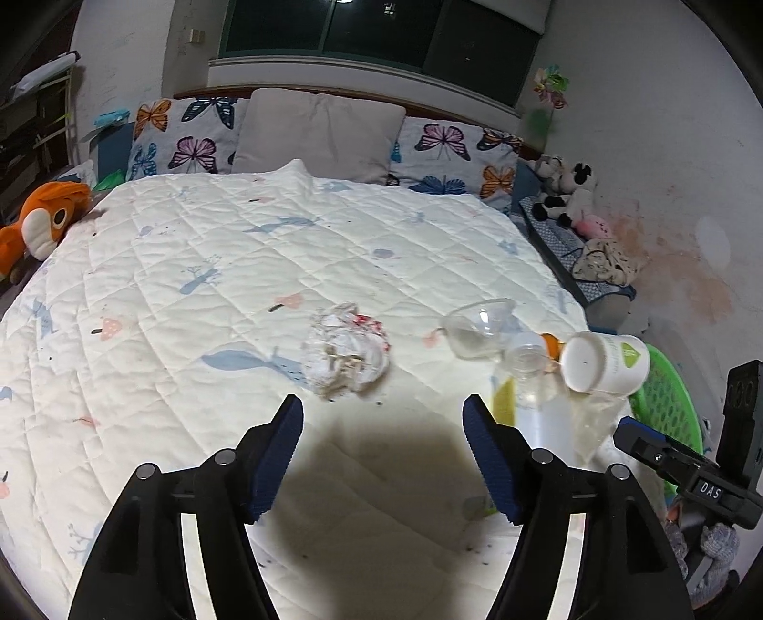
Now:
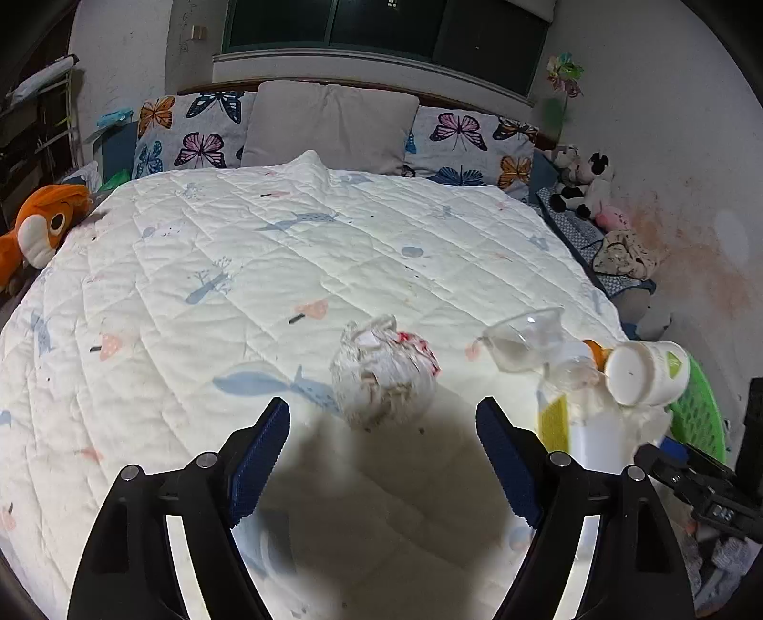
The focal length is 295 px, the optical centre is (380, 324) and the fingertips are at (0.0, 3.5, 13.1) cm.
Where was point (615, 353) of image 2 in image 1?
[570, 343]
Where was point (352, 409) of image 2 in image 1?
[316, 377]
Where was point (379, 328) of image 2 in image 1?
[342, 311]
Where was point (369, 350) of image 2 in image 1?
[332, 329]
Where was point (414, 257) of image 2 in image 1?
[384, 258]
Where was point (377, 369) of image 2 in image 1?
[336, 342]
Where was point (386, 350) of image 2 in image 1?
[345, 329]
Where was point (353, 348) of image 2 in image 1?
[321, 330]
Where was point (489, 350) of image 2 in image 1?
[446, 339]
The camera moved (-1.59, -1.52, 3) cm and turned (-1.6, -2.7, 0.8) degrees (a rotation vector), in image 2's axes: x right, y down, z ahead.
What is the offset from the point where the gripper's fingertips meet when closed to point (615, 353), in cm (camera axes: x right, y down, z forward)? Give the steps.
Match in image 1: (570, 343)
Lens distortion: too large to triangulate
Depth ≈ 18.8 cm
Right of the camera ≈ 19.8 cm
Down from the camera ≈ 2.4 cm
Offset = (right, down, depth) − fingertips = (19.8, 2.4, 18.8) − (0.0, 3.5, 13.1) = (19.8, -1.1, 5.7) cm
Would the fingertips close on that exact spot? no
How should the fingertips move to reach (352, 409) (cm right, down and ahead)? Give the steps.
Match in image 1: (316, 377)
Lens distortion: small
Corrected for the turn = (316, 377) rotated by (1.6, 2.7, -0.8) degrees = (331, 369)
Disparity in y = 369 − 409 = -40 px
Pixels from centre = 369 − 324 = 45 px
Depth = (focal length × move down − pixels from centre × move ahead) / disparity = (295 × (-1.52) − 45 × 3) / (-40) = (-448.4 − 135) / (-40) = -583.4 / (-40) = 14.6 cm
Right of the camera ≈ -1.4 cm
Down from the camera ≈ 4.4 cm
Offset = (right, down, depth) − fingertips = (-1.4, 4.4, 14.6) − (0.0, 3.5, 13.1) = (-1.4, 0.9, 1.5) cm
Would the fingertips close on that exact spot? maybe
